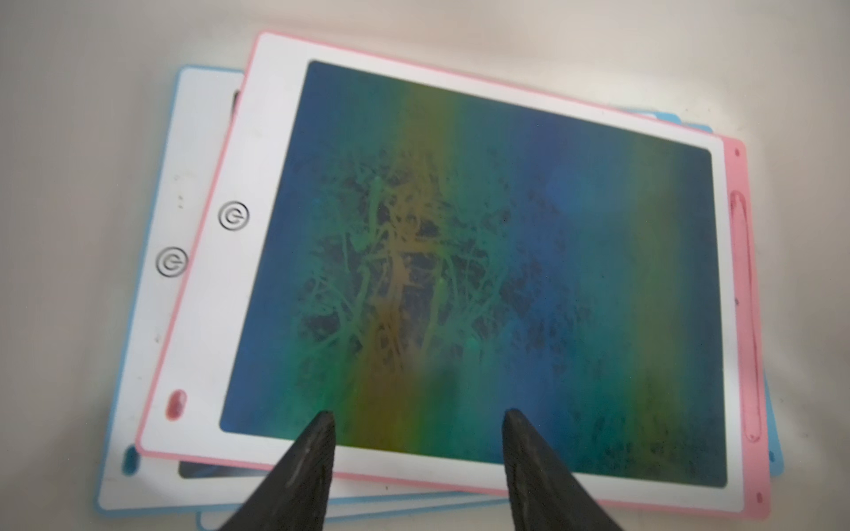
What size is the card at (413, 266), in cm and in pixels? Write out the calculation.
Real size ≈ 27.0 cm
Endpoints: (196, 243), (756, 304)
Size in the image = √((756 − 196)² + (304 − 243)²) = 563 px
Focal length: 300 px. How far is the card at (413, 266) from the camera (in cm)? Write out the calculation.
Distance from the camera = focal length × real size / size in the image = 300 × 27.0 / 563 = 14.4 cm
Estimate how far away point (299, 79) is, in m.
0.141
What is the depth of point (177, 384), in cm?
12.1
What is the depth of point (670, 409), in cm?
14.1
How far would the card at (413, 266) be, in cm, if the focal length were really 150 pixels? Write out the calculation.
Distance from the camera = focal length × real size / size in the image = 150 × 27.0 / 563 = 7.2 cm
